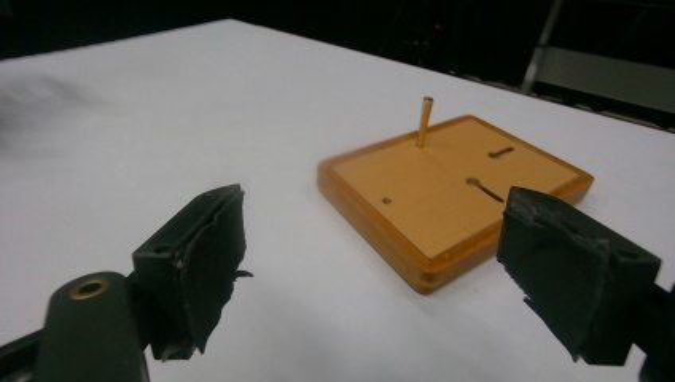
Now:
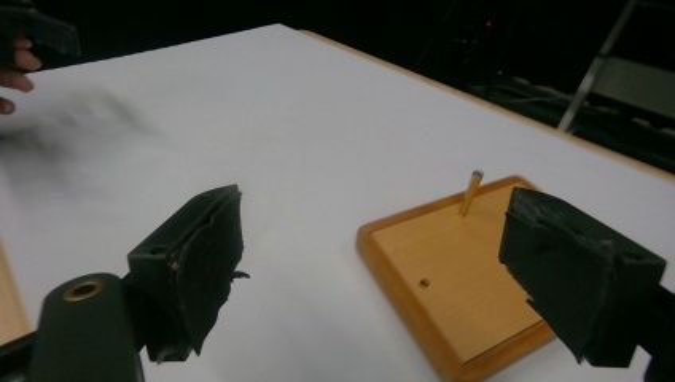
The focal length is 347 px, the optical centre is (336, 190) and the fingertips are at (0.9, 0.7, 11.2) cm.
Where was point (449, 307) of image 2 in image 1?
[412, 218]
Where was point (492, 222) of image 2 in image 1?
[448, 150]
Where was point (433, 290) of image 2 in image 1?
[395, 206]
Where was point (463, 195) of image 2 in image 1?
[419, 132]
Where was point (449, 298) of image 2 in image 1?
[411, 211]
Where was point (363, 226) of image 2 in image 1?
[322, 162]
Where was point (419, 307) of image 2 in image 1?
[383, 220]
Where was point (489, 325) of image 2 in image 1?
[451, 228]
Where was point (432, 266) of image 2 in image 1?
[392, 188]
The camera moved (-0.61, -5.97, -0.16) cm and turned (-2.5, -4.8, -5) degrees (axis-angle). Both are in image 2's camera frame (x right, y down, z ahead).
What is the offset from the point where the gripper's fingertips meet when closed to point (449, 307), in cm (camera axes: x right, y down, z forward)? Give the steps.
Same point in image 1: (412, 218)
Lens distortion: small
With the camera's turn undone = (412, 218) rotated by (2.5, 4.8, 5) degrees = (441, 211)
Parallax in y = 211 − 307 = -96 px
Pixels from centre = 211 − 190 = 21 px
Depth = (focal length × move down − pixels from centre × move ahead) ÷ parallax = (347 × (-5.97) − 21 × (-0.16)) ÷ (-96) = (-2071.59 − (-3.36)) ÷ (-96) = -2068.23 ÷ (-96) = 21.5 cm
Right of the camera = (x − centre x) × depth ÷ focal length = (449 − 336) × 21.5 ÷ 347 = 7.0 cm
Down from the camera = (y − centre y) × depth ÷ focal length = (307 − 190) × 21.5 ÷ 347 = 7.2 cm
Offset = (right, down, depth) − fingertips = (7.0, 7.2, 21.5) − (0.9, 0.7, 11.2) = (6.1, 6.5, 10.3) cm
Would closing now pinch that exact spot? no
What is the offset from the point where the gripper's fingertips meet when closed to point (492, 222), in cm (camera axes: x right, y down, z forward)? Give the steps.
Same point in image 1: (448, 150)
Lens distortion: small
With the camera's turn undone = (448, 150) rotated by (2.5, 4.8, 5) degrees = (486, 145)
Parallax in y = 145 − 222 = -77 px
Pixels from centre = 145 − 190 = -45 px
Depth = (focal length × move down − pixels from centre × move ahead) ÷ parallax = (347 × (-5.97) − (-45) × (-0.16)) ÷ (-77) = (-2071.59 − 7.2) ÷ (-77) = -2078.79 ÷ (-77) = 27.0 cm
Right of the camera = (x − centre x) × depth ÷ focal length = (492 − 336) × 27.0 ÷ 347 = 12.1 cm
Down from the camera = (y − centre y) × depth ÷ focal length = (222 − 190) × 27.0 ÷ 347 = 2.5 cm
Offset = (right, down, depth) − fingertips = (12.1, 2.5, 27.0) − (0.9, 0.7, 11.2) = (11.2, 1.8, 15.8) cm
Would closing now pinch that exact spot? no
